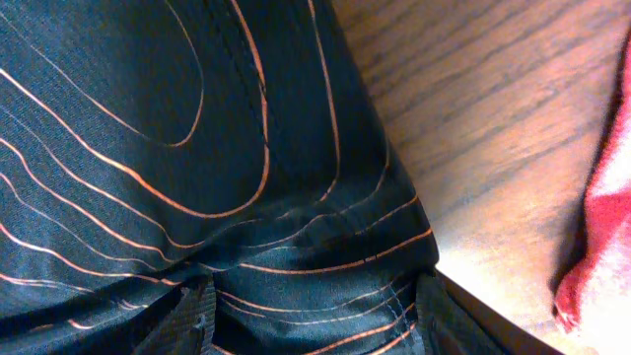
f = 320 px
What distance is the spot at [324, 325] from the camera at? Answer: 9.6 centimeters
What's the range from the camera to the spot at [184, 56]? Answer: 7.2 centimeters
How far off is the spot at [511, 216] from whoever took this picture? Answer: 9.0 centimeters
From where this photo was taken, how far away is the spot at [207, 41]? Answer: 7.1 centimeters
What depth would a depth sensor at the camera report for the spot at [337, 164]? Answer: 8.0 centimeters
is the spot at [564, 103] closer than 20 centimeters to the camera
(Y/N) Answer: Y
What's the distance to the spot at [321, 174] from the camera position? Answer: 8.0 centimeters
